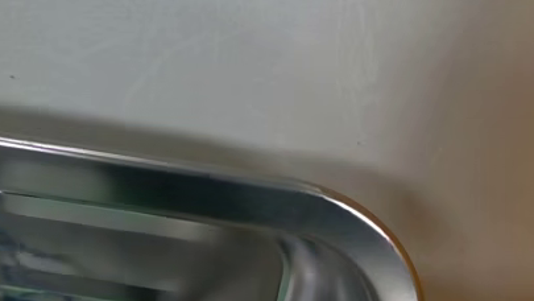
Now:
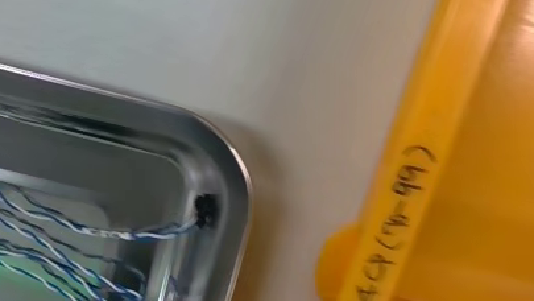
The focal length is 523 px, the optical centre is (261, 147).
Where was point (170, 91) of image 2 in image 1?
[256, 130]
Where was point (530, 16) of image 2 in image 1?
out of view
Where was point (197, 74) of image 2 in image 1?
[298, 99]
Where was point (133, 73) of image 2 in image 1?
[193, 105]
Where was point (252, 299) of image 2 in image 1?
out of view
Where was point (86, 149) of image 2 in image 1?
[127, 230]
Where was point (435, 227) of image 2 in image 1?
out of view
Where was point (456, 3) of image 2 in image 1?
out of view
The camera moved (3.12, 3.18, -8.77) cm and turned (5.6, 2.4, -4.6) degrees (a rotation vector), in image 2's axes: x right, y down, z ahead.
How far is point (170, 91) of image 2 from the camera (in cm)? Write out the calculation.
In image 1: (256, 130)
Lens distortion: small
Corrected for the turn = (256, 130) rotated by (-5.6, -2.4, 4.6) degrees = (233, 180)
Shift in y = 180 − 91 = 89 px
Pixels from centre = 180 − 147 = 33 px
Depth = (focal length × move down − pixels from centre × move ahead) / shift = (523 × 3.18 − 33 × (-8.77)) / 89 = (1663.14 − (-289.41)) / 89 = 1952.55 / 89 = 21.9 cm
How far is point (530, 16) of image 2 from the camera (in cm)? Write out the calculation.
In image 1: out of view, so can't triangulate
Depth ≈ 21.4 cm
